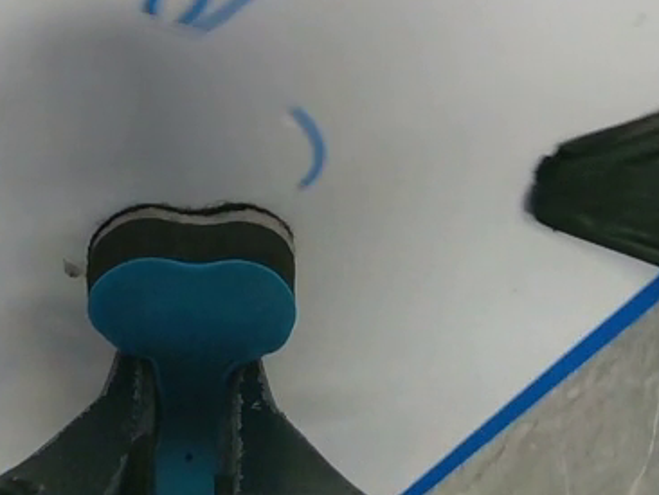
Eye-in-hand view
By my estimate, the spot at 418,326 is 15.3 centimeters from the camera.
From the lens, the spot at 339,58 is about 12.2 centimeters away.
Out of the spot at 632,342 and the spot at 20,213, the one further from the camera is the spot at 632,342.
The spot at 227,225 sits 12.2 centimeters from the camera.
The spot at 348,288 appears at a camera distance of 14.7 centimeters.
Along the camera's viewing axis, the spot at 544,450 is 36.4 centimeters out.
